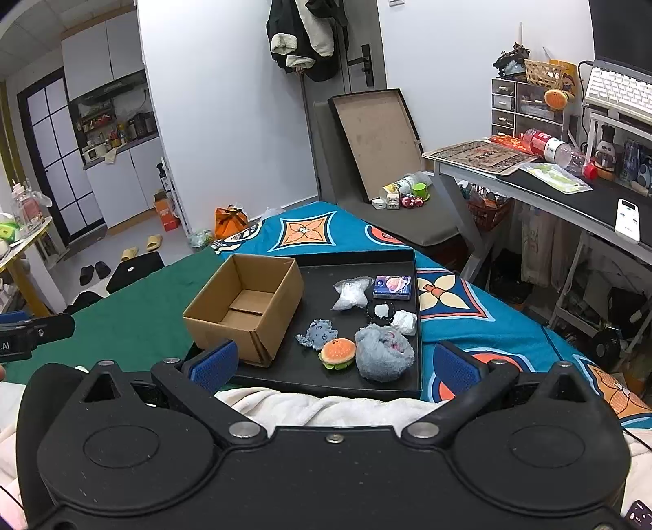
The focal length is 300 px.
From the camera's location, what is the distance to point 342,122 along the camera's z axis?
967 millimetres

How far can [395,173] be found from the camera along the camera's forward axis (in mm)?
1062

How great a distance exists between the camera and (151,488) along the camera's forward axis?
3.4 centimetres

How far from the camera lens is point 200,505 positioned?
3.4cm

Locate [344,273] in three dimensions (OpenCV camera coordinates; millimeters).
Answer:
(22, 11, 654)

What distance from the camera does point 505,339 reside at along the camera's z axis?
17.05 inches

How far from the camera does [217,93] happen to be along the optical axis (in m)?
1.368

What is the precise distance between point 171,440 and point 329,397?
1.191ft

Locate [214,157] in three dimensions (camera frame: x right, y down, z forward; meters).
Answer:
(-0.682, -0.626, 1.540)

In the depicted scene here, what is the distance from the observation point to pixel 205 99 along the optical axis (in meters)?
1.352

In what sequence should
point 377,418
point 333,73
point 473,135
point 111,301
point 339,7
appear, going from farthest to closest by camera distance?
point 333,73 > point 339,7 > point 473,135 > point 111,301 > point 377,418

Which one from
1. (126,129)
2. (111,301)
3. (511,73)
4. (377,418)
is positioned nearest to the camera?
(377,418)

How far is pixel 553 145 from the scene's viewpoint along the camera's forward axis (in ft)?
1.513

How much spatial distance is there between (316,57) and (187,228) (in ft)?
4.113

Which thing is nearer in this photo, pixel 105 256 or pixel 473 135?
pixel 473 135

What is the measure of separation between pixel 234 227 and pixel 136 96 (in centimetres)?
210.1

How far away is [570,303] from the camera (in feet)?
2.142

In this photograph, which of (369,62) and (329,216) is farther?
(369,62)

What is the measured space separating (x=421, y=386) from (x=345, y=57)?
1424mm

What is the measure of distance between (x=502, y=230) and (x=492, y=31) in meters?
0.649

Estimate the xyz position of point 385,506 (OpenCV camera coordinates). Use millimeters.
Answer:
(8, 38, 37)

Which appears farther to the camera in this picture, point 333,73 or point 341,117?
point 333,73

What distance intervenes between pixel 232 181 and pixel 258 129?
0.343 metres
